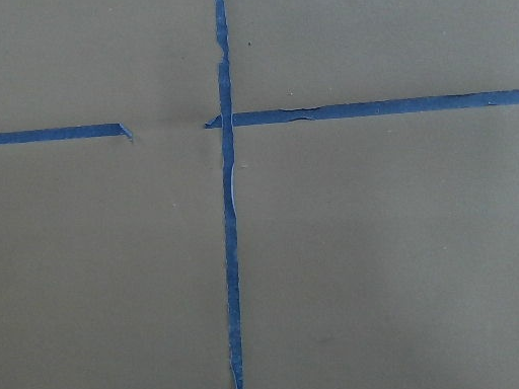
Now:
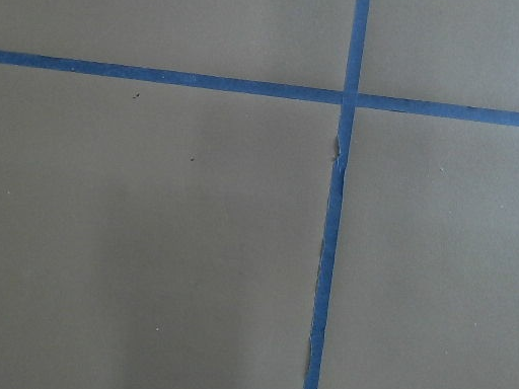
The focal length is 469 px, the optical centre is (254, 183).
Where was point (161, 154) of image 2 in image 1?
out of view
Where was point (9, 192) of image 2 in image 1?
[441, 247]
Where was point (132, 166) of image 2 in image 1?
out of view
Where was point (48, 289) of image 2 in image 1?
[509, 342]
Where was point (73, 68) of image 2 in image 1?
[485, 101]
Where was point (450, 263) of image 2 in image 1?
out of view
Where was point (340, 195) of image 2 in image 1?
out of view
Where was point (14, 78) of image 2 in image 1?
[418, 125]
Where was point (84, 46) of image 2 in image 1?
[492, 75]
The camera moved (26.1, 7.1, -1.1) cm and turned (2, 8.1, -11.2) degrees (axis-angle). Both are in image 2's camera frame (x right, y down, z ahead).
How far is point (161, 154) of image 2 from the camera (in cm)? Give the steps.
In image 1: out of view, so can't triangulate
Depth by eye ≈ 35.4 cm
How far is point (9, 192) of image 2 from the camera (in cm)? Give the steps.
In image 1: (441, 247)
Lens distortion: small
Corrected for the turn = (441, 247) rotated by (-2, -8.1, 11.2) degrees = (352, 288)
Parallax in x = 352 - 9 = 343 px
Pixels from centre = 352 - 254 = 98 px
Depth = (focal length · move right - pixels from centre · move ahead) / parallax = (469 · 26.1 - 98 · (-1.1)) / 343 = (12240.9 - (-107.8)) / 343 = 12348.7 / 343 = 36.0 cm
